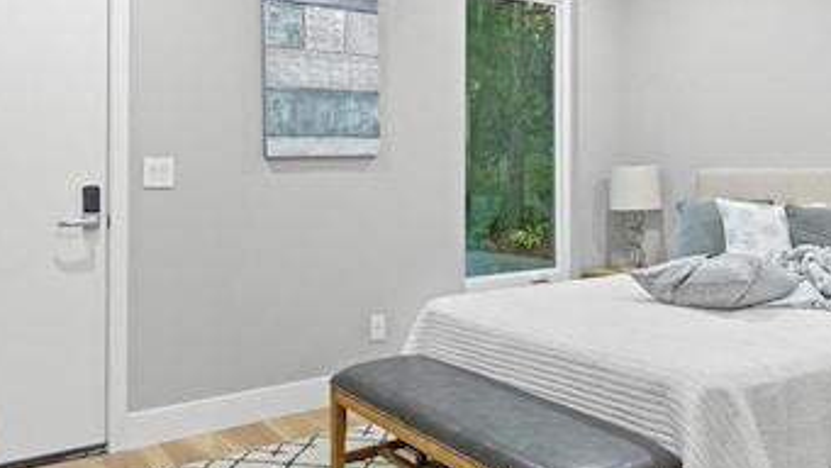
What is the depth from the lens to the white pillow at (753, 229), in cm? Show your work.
Edge pixels: (723, 230), (789, 230)
Actual size parallel to the image plane ≈ 30.0 cm
Apparent size = 789 − 723 = 66 px
Focal length ≈ 740 px
Distance from the camera = focal length × actual size / apparent size = 740 × 30.0 / 66 = 336.4 cm
